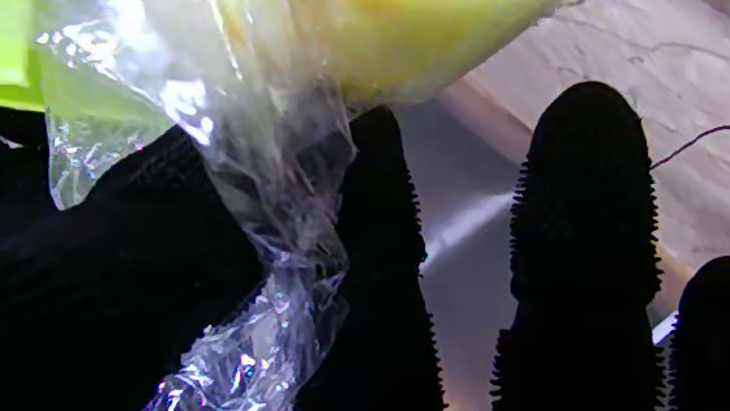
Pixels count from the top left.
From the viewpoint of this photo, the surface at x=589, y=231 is 3.9 in away.
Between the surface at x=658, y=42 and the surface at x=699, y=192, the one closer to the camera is the surface at x=658, y=42.
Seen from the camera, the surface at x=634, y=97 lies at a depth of 12.5 in.
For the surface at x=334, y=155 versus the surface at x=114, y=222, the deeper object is the surface at x=334, y=155.
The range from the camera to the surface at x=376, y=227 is 4.4 in.
